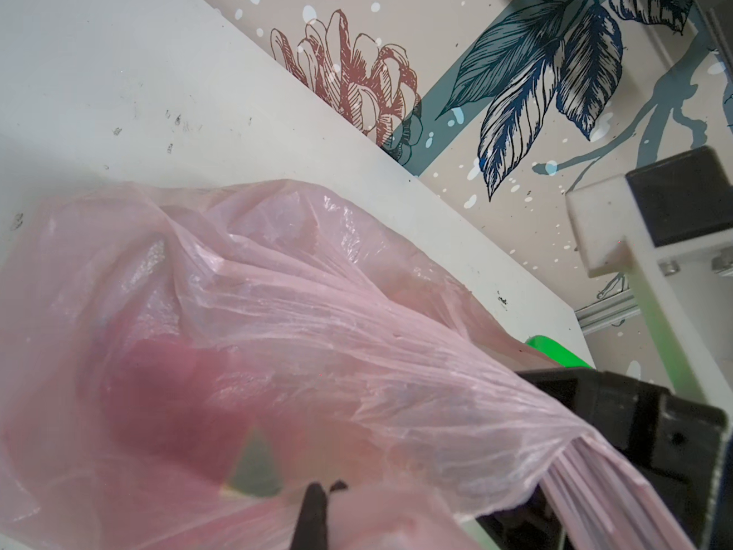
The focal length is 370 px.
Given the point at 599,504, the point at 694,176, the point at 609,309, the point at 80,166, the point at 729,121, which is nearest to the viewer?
the point at 599,504

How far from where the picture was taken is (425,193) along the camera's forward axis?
2.130ft

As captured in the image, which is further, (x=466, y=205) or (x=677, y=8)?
(x=466, y=205)

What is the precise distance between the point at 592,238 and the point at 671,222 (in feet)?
0.075

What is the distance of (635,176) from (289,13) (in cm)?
47.8

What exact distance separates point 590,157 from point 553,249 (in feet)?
0.632

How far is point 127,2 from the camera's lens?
1.155 ft

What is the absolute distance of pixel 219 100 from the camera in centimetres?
38.3

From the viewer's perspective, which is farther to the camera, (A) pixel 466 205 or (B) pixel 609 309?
(B) pixel 609 309

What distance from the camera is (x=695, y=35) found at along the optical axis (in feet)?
1.779

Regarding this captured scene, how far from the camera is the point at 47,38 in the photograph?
27.1 centimetres

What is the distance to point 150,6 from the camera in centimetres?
37.5

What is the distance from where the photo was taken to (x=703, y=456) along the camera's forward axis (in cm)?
11.4

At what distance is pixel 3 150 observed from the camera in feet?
0.695

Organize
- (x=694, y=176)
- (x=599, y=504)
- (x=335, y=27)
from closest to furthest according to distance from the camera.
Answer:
(x=599, y=504) → (x=694, y=176) → (x=335, y=27)

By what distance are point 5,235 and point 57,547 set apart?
0.517ft

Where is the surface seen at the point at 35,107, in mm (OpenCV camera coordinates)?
(-232, -109, 240)

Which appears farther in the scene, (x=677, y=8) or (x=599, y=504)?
(x=677, y=8)

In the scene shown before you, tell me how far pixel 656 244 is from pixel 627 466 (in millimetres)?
74

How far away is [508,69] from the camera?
559mm

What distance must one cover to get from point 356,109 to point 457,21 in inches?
6.49

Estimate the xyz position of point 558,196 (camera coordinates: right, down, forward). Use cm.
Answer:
(33.6, -13.0, 71.9)

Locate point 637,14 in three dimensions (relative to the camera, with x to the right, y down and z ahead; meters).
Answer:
(0.334, -0.304, 0.522)
